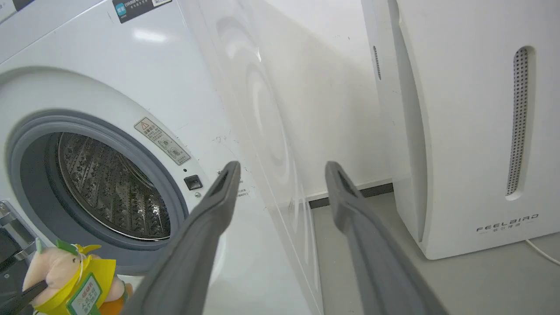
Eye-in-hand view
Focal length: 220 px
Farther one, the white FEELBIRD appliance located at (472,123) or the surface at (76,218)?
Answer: the surface at (76,218)
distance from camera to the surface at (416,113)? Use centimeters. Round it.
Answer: approximately 44 cm
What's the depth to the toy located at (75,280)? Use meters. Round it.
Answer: approximately 0.27 m
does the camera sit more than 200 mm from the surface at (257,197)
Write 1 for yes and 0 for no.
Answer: 1
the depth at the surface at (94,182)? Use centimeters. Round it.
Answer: approximately 54 cm
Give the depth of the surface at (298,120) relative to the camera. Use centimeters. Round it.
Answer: approximately 79 cm
